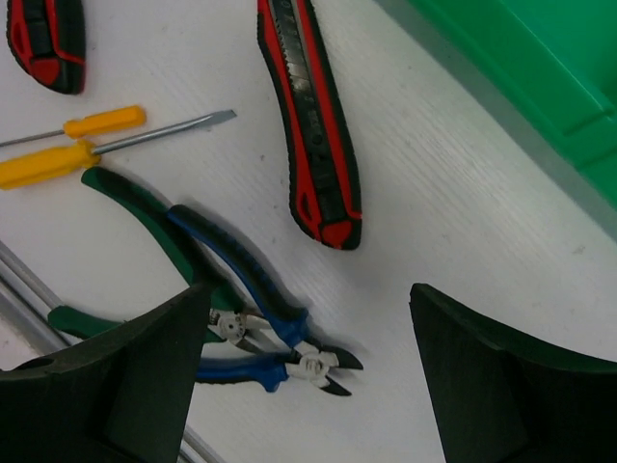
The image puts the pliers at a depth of 22.3 cm.
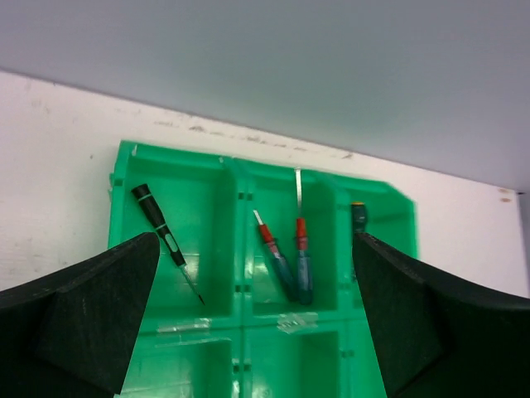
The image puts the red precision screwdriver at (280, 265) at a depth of 39.3 cm.
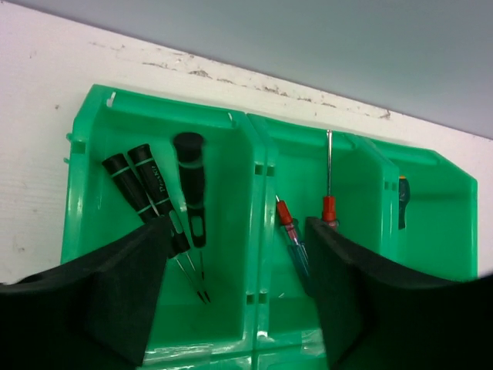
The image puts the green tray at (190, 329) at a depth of 20.5 cm.
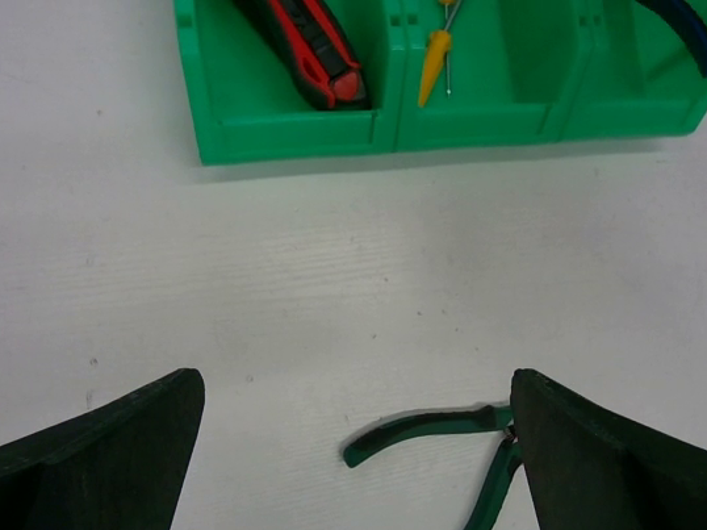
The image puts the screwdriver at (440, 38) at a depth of 35.3 cm.
